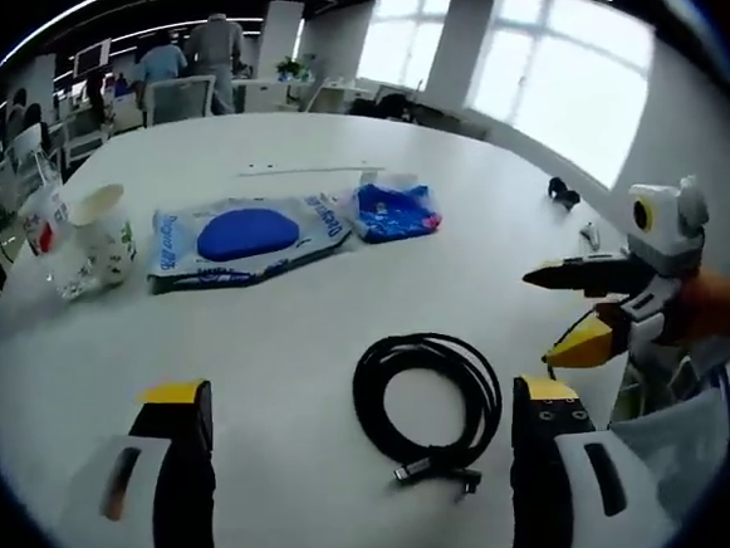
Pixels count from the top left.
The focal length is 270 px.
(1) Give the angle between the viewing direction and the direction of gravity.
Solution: 49°
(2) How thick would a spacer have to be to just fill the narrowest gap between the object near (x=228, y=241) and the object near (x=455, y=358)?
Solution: 105 mm
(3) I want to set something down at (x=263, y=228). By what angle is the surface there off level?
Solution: 3°
